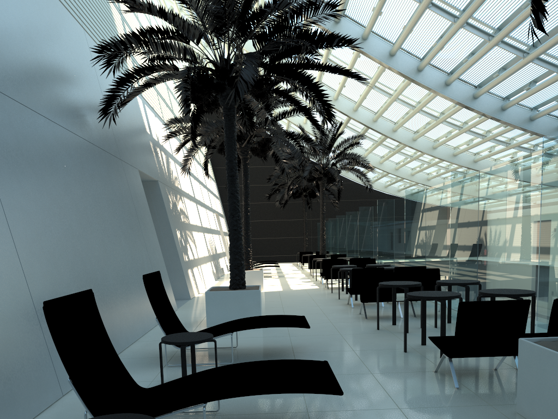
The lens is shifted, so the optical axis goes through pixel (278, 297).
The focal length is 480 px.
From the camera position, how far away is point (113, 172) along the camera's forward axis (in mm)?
8665

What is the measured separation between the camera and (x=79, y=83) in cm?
804

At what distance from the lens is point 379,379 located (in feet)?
16.8

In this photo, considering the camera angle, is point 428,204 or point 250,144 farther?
point 250,144

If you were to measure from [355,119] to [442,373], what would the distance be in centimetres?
1752

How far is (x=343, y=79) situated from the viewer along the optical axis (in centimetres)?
1790

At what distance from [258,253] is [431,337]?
93.6ft

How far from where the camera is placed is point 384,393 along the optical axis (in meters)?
4.67

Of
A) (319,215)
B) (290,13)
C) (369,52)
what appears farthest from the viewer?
(319,215)

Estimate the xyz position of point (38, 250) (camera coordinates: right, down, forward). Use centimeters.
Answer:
(-259, -52, 513)

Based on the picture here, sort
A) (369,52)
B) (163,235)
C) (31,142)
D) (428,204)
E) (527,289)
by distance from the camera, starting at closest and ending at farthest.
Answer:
(31,142), (527,289), (428,204), (163,235), (369,52)

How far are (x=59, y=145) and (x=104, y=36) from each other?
19.2ft

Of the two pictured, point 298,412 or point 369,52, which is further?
point 369,52

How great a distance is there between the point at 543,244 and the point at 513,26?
24.5ft

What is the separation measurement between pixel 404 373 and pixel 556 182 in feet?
9.68

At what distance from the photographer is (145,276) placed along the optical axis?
587 cm

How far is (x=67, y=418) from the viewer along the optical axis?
13.9 ft

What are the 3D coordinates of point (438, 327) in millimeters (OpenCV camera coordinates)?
(2669, 495, 7956)

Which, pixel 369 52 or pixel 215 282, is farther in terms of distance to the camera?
pixel 215 282

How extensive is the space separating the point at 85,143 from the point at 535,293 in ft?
22.8

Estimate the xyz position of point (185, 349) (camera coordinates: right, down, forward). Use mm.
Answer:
(-960, 524, 4851)

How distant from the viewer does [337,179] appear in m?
20.0

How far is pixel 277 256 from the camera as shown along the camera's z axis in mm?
33682
